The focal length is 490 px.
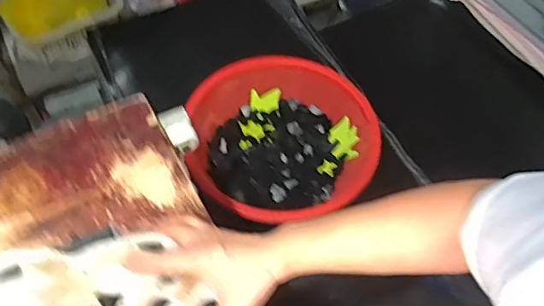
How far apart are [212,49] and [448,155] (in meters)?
0.928

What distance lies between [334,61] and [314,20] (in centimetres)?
72.9

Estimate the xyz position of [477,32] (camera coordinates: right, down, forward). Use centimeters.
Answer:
(66.0, -38.5, 156.4)

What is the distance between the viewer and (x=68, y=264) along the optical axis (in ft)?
1.680

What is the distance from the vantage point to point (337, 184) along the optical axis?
3.593 ft

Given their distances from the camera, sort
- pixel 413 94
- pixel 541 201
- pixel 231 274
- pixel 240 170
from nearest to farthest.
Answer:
pixel 541 201 → pixel 231 274 → pixel 240 170 → pixel 413 94

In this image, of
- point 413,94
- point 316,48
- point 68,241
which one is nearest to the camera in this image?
point 68,241

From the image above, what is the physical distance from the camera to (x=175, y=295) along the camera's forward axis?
0.496m

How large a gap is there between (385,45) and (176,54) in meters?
0.743

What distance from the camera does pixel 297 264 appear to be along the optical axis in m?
0.466

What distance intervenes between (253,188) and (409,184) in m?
0.378

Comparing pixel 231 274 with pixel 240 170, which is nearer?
pixel 231 274

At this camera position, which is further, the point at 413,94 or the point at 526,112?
the point at 413,94

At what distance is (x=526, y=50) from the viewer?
1.453m

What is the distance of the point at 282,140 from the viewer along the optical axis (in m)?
1.097

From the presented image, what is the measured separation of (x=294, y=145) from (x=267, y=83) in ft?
0.565

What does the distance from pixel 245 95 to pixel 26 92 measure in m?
0.860

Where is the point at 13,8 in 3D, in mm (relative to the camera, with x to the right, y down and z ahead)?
(-742, -416, 1422)

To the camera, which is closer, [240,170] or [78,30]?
[240,170]

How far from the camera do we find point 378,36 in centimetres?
168.9

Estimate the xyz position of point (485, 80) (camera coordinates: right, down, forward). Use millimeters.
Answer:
(669, -227, 1532)

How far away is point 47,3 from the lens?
57.16 inches

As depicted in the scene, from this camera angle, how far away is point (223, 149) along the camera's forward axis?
1.082m
